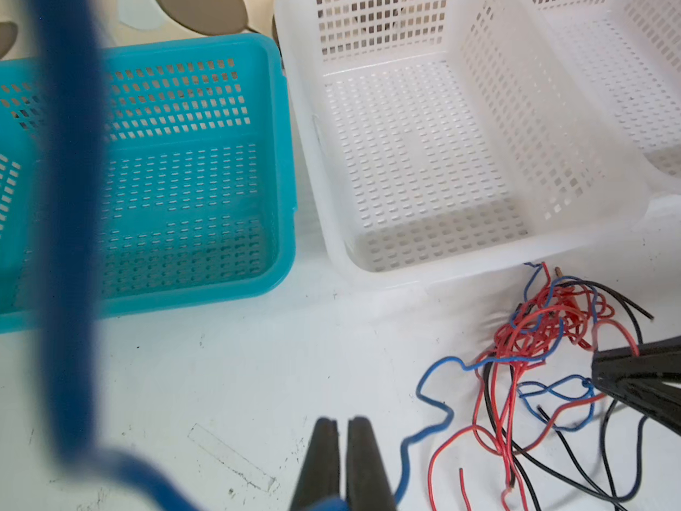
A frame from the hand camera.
> Let me know whether point (178, 233) is farther from the camera than 20 centimetres.
Yes
> Of point (555, 244) and point (169, 446), which is a longer way from the camera?
point (169, 446)
> Find the depth of point (227, 165). Give it in cm. Leave out the unit.
42.6
> Is it more than 50 centimetres from the camera to point (336, 298)?
No
> Estimate how far from the lens point (664, 253) is. Give it in cm. Leave out the unit.
37.7
> So how far away from us is point (432, 213) in this picture in cm? Leave out the unit.
39.4
> For the log: distance between point (227, 165) and point (336, 298) in cm? Leave out the unit.
19.9
